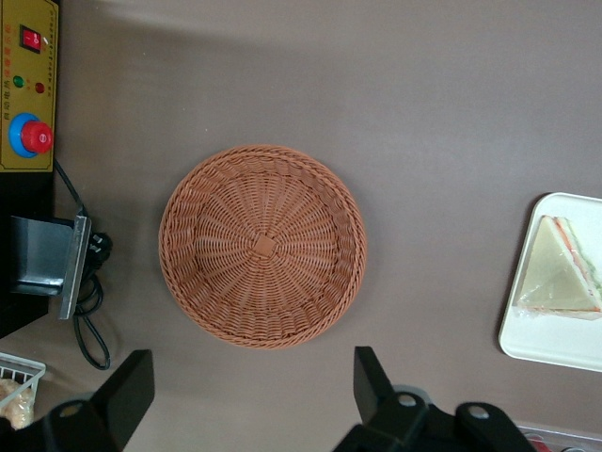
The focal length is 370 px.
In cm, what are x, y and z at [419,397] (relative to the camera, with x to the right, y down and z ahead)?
(3.5, 5.0, 10.8)

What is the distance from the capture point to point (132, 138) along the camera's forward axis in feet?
1.798

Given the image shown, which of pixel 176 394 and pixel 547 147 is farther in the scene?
pixel 176 394

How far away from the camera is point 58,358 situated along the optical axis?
0.619 meters

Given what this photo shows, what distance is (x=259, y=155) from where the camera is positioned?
49.5cm

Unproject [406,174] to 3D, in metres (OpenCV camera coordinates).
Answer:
(0.154, -0.084, 0.544)

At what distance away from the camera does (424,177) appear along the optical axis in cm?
54.3

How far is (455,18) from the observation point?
19.92 inches

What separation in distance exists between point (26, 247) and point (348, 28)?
1.816 ft

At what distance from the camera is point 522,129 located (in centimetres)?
52.7

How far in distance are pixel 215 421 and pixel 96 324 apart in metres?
0.260

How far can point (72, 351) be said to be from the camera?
0.615m

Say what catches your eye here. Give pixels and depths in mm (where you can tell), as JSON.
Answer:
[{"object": "cream-beige tray", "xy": [555, 347], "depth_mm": 579}, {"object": "round reddish-brown wicker basket", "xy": [262, 246], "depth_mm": 555}, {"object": "clear-wrapped triangular sandwich", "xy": [559, 274]}]

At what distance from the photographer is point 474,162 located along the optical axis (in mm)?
537

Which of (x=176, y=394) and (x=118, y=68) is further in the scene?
(x=176, y=394)

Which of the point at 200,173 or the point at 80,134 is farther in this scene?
the point at 80,134

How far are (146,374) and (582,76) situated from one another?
0.648 m

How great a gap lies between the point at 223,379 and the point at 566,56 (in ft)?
2.341
